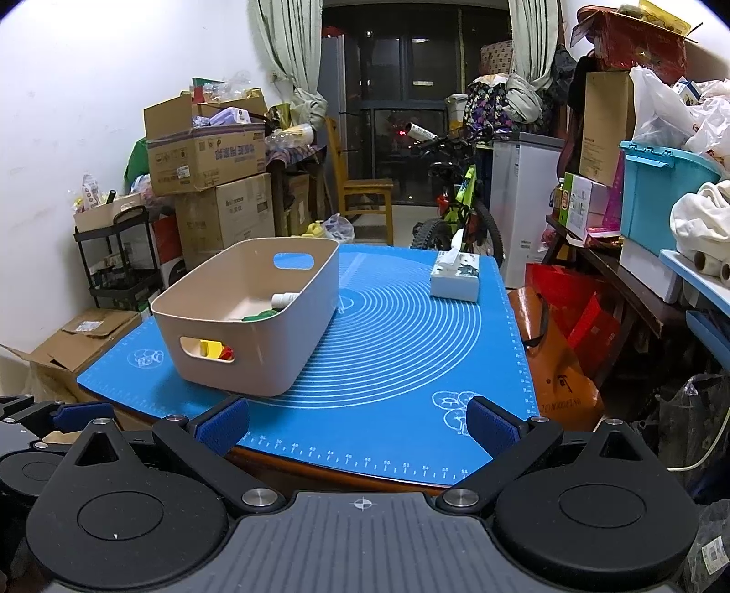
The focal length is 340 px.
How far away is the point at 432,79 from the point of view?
2696 mm

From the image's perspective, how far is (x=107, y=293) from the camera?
1.116 metres

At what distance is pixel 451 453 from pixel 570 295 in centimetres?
102.6

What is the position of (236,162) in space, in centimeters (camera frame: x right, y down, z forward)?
(-50.4, -63.2, 119.2)

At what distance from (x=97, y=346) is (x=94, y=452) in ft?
3.902

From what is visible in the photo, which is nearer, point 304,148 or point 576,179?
point 576,179

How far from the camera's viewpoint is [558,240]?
1235 mm

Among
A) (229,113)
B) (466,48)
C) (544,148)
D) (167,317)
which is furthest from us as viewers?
(466,48)

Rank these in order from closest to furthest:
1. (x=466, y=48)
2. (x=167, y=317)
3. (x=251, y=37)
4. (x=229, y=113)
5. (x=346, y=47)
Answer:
1. (x=167, y=317)
2. (x=229, y=113)
3. (x=251, y=37)
4. (x=346, y=47)
5. (x=466, y=48)

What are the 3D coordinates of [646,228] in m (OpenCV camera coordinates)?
(0.730, -0.238, 0.628)

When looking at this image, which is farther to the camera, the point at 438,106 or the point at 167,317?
the point at 438,106

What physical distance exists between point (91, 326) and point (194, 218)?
60.4 centimetres

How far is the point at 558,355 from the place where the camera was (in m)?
0.799

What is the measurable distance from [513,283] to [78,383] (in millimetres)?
1847

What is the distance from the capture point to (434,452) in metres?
0.332

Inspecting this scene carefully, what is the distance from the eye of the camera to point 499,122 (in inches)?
73.11

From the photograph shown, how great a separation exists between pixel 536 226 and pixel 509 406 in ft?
4.688

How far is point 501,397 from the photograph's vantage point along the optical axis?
397 mm

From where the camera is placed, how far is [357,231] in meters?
2.646

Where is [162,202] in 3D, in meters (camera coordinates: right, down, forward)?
(-0.856, -0.504, 1.216)

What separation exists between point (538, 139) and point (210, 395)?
1.673 metres

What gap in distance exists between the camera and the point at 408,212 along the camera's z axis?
3155 millimetres

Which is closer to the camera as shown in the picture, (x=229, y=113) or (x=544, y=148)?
(x=229, y=113)
